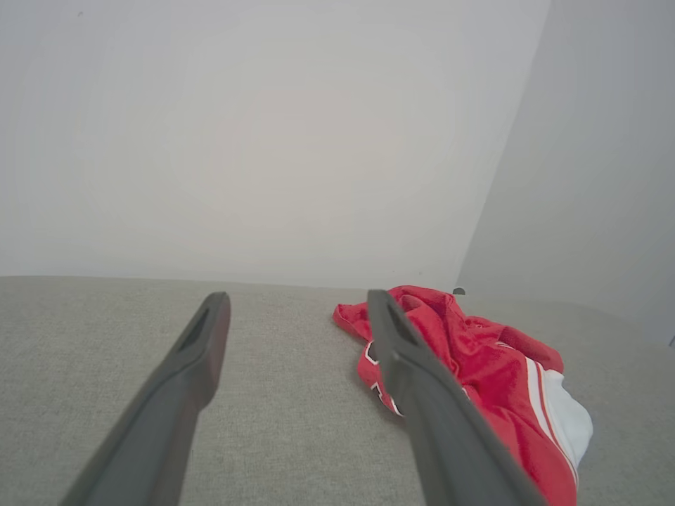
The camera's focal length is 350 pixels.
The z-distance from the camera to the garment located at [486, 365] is 30 centimetres.
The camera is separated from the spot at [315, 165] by 63 centimetres.
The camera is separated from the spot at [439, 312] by 35 centimetres.
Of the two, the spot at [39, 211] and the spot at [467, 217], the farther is the spot at [467, 217].
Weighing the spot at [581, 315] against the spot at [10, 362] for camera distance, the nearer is the spot at [10, 362].
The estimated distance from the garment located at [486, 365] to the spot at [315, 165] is 45 centimetres.
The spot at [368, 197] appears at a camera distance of 69 centimetres.
